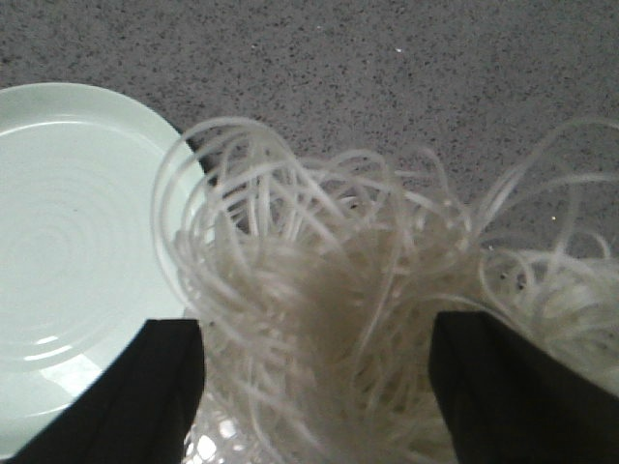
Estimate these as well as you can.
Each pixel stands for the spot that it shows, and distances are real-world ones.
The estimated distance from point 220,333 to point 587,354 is 15 centimeters.
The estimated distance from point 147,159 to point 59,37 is 10 centimeters.
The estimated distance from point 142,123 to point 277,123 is 7 centimeters.
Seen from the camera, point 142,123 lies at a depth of 26 centimeters.
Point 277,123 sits 27 centimeters from the camera.
